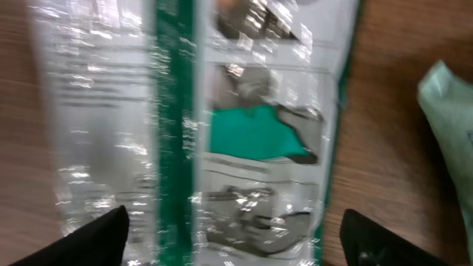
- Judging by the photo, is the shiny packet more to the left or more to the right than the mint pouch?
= left
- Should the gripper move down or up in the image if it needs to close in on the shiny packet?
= up
